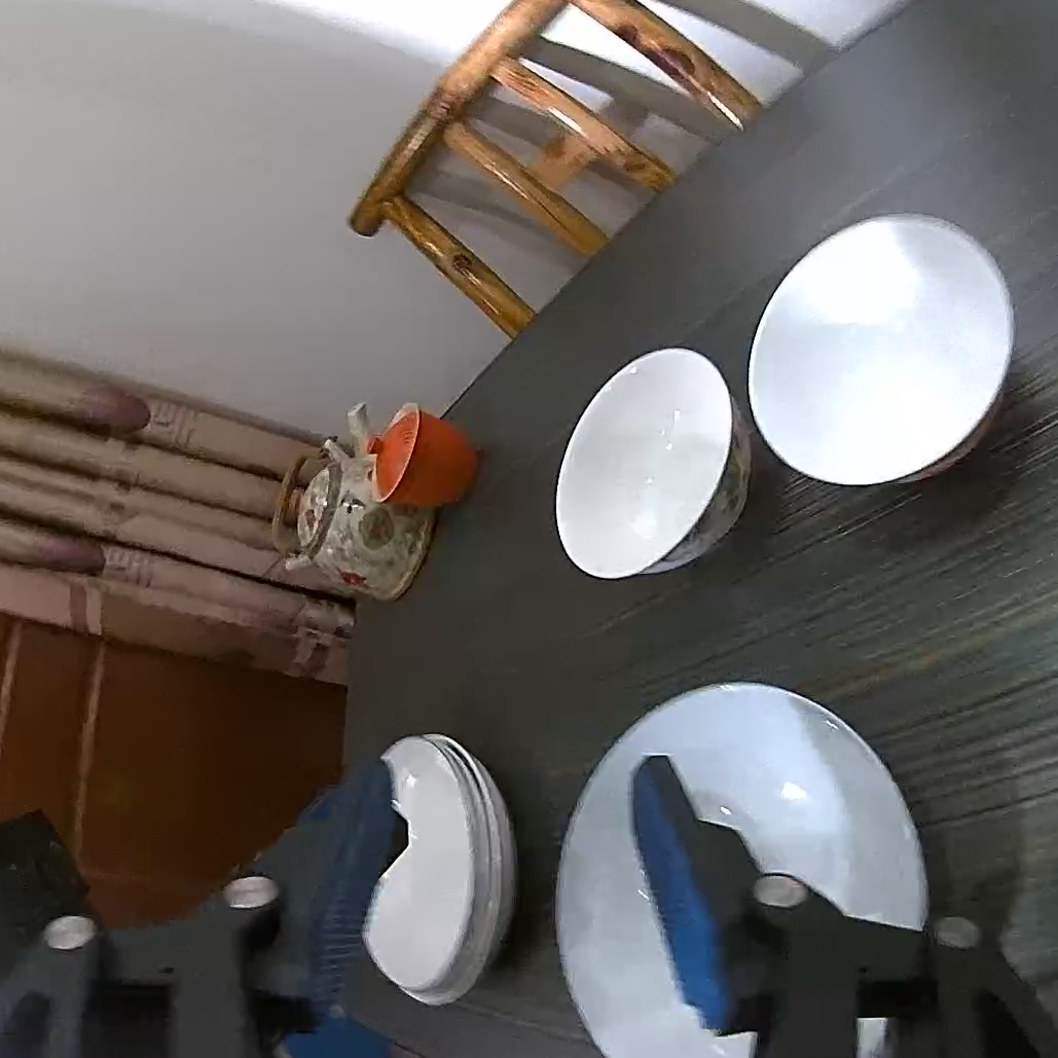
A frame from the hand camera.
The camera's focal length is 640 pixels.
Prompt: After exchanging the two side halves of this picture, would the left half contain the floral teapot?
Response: no

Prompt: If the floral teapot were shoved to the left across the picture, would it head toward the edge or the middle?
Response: the edge

